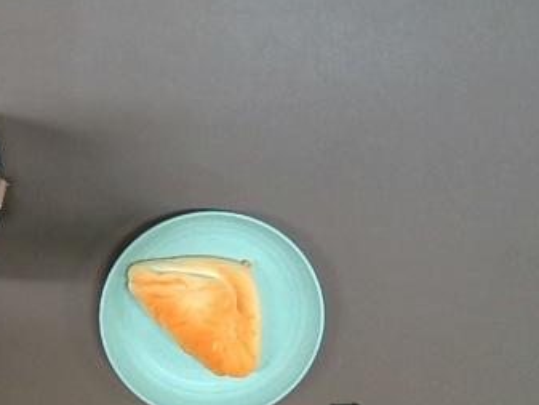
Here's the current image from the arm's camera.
Tell me which is smaller in real life, the orange-topped bread slice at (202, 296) or the plate at (151, 365).
orange-topped bread slice
Which way does the orange-topped bread slice have to go in the picture to reach the plate at (151, 365)? Up or down?
down
Identify the direction, left or right, in which the plate at (151, 365) must move to be horizontally centred in the picture.
right
